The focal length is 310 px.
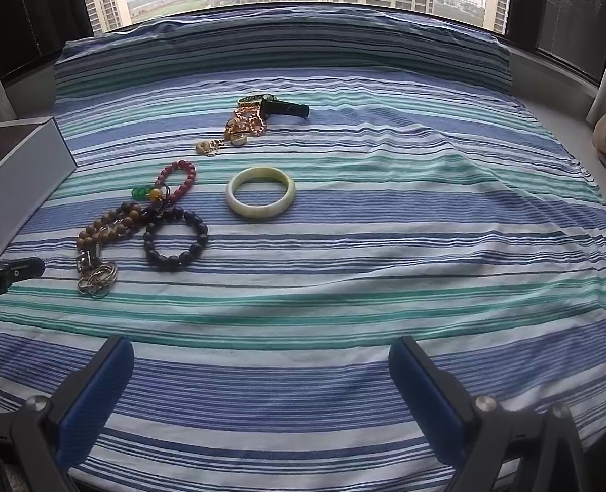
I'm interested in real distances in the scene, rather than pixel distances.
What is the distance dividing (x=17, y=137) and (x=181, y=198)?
0.353 meters

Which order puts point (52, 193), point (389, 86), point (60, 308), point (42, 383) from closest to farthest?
1. point (42, 383)
2. point (60, 308)
3. point (52, 193)
4. point (389, 86)

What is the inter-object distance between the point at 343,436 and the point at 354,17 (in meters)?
0.744

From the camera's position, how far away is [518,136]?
0.475 metres

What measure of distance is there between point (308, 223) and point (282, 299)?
9.0 cm

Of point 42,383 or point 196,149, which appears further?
point 196,149

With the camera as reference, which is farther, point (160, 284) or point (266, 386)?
point (160, 284)

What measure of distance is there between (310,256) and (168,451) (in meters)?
0.210

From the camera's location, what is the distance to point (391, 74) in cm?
59.4

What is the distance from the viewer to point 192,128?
442mm

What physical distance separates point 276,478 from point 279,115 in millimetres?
469

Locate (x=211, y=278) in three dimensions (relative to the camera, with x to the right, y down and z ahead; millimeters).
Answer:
(-84, 30, 276)

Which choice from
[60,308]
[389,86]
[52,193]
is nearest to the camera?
[60,308]

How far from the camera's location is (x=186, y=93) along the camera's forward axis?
536 mm

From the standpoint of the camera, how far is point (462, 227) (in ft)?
1.057

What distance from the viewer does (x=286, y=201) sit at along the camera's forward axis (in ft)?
1.073

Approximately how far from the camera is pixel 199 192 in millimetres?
351

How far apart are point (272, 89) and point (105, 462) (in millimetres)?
602

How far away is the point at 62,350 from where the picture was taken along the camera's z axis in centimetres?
21.6

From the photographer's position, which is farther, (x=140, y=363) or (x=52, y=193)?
(x=52, y=193)

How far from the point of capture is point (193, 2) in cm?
61.6

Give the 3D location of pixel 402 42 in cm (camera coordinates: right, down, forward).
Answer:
(24.3, -45.8, 57.6)

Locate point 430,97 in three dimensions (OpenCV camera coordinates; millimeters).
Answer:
(263, -289, 532)
